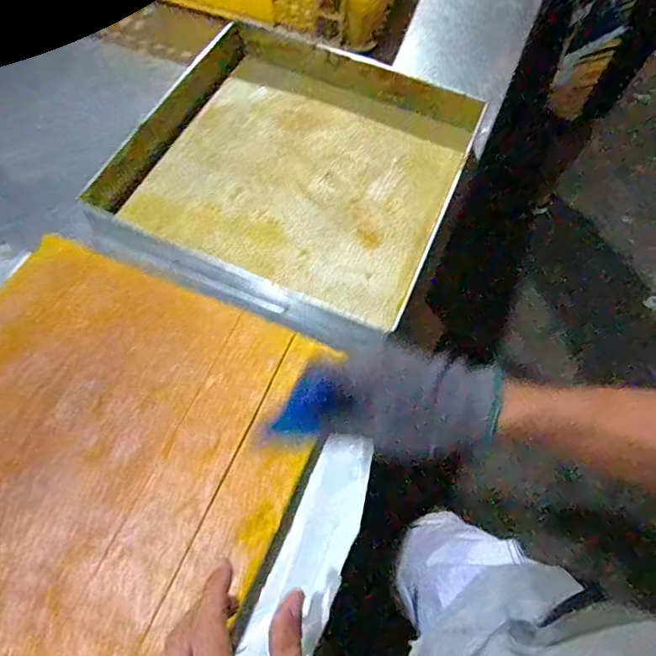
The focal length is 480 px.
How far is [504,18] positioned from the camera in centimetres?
102.9

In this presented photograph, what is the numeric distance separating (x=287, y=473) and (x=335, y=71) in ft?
2.161

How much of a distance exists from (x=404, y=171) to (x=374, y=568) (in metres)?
0.562

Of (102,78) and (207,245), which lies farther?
(102,78)

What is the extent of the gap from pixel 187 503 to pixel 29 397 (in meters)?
0.225

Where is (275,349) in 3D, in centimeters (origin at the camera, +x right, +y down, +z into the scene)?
(-6.3, 2.6, 57.7)

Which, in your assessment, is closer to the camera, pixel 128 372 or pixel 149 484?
pixel 149 484

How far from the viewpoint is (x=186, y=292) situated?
0.608m

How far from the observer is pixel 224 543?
0.480 m

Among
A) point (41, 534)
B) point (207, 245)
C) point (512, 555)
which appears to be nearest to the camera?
point (41, 534)

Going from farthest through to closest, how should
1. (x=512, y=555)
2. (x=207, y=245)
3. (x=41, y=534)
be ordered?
(x=207, y=245)
(x=512, y=555)
(x=41, y=534)

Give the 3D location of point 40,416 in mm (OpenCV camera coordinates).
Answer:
(-323, 100, 539)

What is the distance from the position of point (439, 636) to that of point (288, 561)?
168mm

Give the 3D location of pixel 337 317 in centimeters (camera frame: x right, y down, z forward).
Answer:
(1.2, -1.3, 57.8)

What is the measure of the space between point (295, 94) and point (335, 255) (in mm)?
330

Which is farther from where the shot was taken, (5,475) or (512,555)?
(512,555)

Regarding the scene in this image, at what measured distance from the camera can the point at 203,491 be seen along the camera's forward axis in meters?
0.509

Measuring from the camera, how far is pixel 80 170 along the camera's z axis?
75.6 cm

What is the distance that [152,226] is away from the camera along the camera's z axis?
26.56 inches

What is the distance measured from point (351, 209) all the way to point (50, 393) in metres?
0.467

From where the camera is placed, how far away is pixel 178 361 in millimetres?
575

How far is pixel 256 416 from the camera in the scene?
54.6cm

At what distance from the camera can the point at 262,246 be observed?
2.266ft
